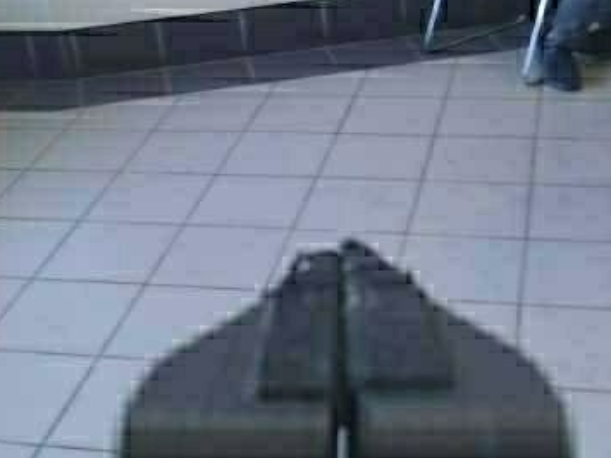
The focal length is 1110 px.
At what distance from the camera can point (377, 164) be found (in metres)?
2.696

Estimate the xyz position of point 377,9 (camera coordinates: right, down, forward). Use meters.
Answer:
(0.216, -0.659, 3.329)

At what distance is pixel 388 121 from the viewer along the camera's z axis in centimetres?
290.3

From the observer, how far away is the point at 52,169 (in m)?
2.855

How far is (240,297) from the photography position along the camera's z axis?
88.80 inches

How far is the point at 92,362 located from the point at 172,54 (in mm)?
1432

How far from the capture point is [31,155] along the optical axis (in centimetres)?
293.3

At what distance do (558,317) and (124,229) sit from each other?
101.3 centimetres

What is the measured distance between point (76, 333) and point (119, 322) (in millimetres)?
84

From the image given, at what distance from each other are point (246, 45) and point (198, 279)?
3.956ft

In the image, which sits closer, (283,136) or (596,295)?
(596,295)

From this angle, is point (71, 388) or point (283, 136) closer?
point (71, 388)

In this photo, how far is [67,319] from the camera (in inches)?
88.79

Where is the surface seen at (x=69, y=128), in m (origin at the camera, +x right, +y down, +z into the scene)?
(-0.635, -0.273, 3.062)

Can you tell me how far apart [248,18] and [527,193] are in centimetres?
118.1

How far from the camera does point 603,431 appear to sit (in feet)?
5.887

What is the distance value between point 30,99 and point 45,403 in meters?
1.426

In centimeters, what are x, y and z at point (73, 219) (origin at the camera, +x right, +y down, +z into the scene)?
(-53.3, -2.2, 260.9)

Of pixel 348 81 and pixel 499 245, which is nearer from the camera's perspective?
pixel 499 245

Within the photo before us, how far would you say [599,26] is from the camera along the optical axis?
9.974 ft

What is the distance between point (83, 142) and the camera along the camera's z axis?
2970mm
